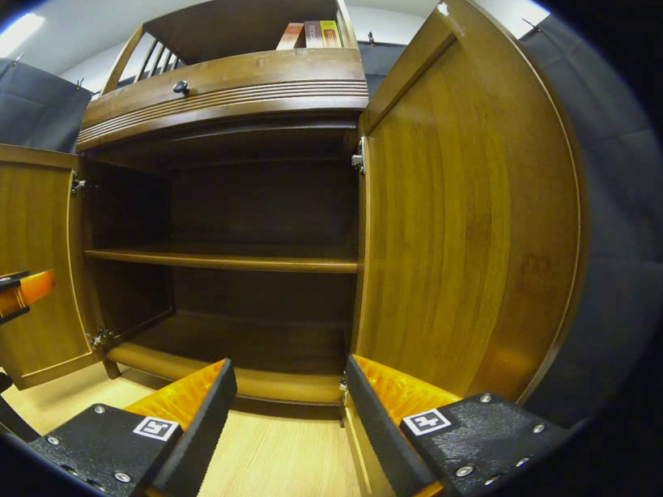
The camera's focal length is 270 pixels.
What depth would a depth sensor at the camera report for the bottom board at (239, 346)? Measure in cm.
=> 60.9 centimetres
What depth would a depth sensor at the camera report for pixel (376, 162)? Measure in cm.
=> 28.3 centimetres
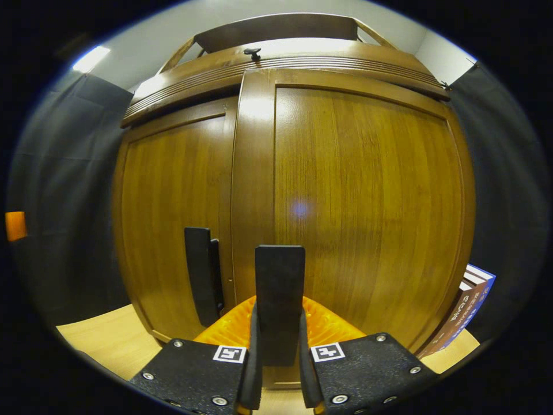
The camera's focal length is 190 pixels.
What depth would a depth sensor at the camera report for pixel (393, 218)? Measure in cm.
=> 15.0 centimetres
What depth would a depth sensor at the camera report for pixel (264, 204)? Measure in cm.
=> 15.7 centimetres
